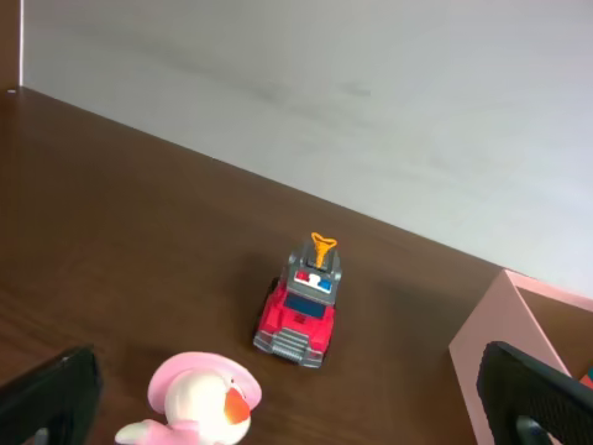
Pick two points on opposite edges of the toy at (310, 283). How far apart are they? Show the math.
True size ≈ 10.7 cm
Opposite edges: (285, 358), (326, 238)
Size in the image = √((326 − 285)² + (358 − 238)²) = 127 px
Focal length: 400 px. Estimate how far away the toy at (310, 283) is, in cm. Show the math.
Depth = focal length × true size / size in the image = 400 × 10.7 / 127 = 33.7 cm
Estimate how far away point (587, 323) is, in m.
0.373
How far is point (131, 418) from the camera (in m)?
0.249
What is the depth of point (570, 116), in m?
0.522
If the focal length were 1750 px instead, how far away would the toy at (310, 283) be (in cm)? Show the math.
Depth = focal length × true size / size in the image = 1750 × 10.7 / 127 = 147.4 cm
